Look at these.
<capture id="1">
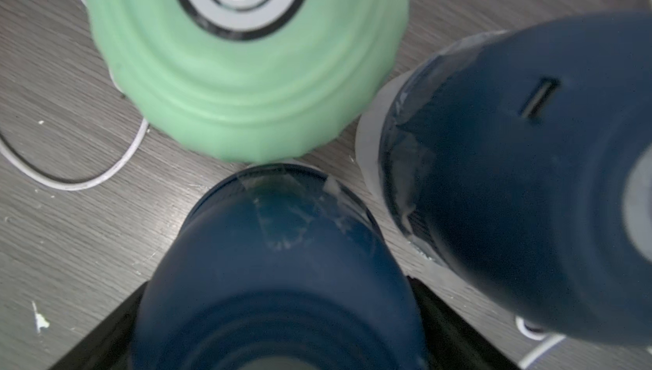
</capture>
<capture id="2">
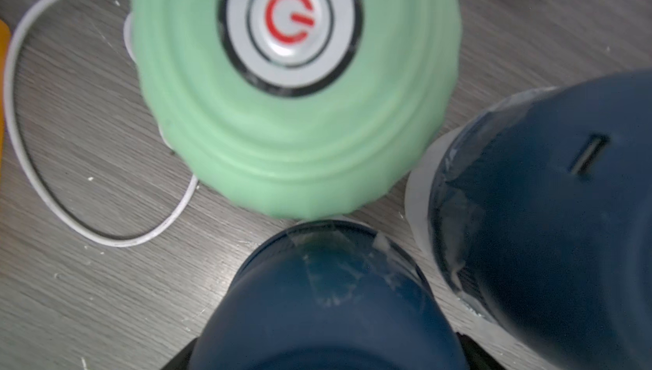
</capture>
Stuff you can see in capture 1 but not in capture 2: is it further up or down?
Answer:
down
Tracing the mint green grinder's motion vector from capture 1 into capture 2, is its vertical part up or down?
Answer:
down
